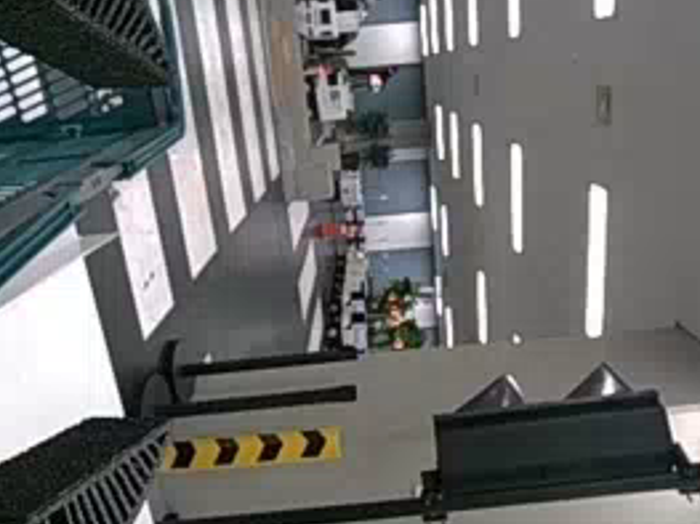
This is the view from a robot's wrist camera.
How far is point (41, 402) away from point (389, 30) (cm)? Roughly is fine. That's roughly 1158 cm.
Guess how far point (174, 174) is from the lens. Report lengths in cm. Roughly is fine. Looks like 306 cm.
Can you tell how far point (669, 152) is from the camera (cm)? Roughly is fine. That's 308 cm.
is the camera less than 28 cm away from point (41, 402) no
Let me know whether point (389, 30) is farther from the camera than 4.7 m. yes
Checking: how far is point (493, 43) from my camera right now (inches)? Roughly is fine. Roughly 276 in from the viewpoint.
